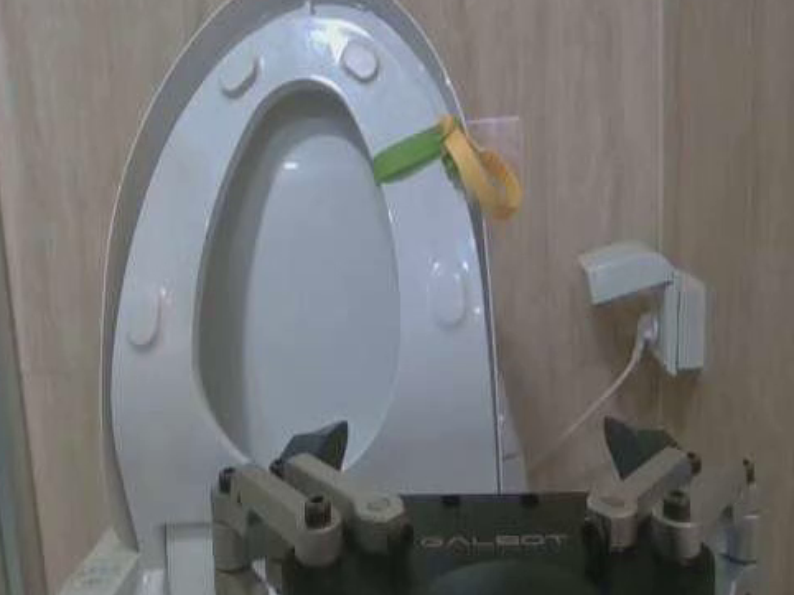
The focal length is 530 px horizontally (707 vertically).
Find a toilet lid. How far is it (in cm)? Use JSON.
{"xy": [290, 294], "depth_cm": 55.2}
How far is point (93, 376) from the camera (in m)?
0.831
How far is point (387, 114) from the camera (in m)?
0.534
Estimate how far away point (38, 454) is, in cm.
83.4
